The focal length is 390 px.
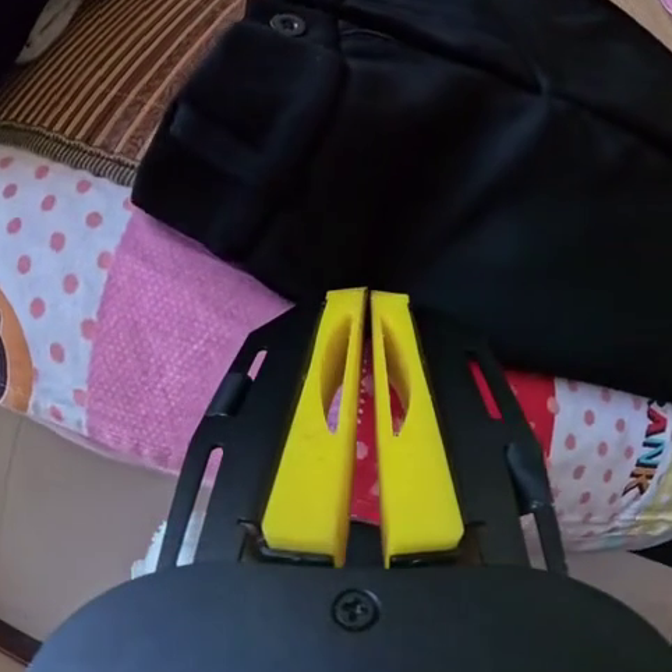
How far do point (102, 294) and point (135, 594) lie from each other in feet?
0.527

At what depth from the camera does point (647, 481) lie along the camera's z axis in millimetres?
220

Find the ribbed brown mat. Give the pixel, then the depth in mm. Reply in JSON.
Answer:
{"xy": [117, 38], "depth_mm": 201}

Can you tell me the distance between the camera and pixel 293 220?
0.599 ft

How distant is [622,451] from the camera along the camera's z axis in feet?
0.707

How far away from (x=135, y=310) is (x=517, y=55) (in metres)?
0.329

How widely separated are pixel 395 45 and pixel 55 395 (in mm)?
307

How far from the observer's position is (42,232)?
6.65 inches

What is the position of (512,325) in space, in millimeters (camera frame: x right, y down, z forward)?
(97, -5, 202)

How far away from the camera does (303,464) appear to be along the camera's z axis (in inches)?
3.00

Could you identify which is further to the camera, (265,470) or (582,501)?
(582,501)

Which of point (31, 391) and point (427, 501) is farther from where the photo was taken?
point (31, 391)

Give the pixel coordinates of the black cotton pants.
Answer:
(478, 151)

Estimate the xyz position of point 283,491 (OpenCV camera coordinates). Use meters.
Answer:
(-0.010, 0.029, 0.072)

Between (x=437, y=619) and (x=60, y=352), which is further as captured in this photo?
(x=60, y=352)

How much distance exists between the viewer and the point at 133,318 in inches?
6.98

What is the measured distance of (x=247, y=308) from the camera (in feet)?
0.618

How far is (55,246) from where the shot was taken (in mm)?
170

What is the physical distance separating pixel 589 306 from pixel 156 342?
0.803 feet
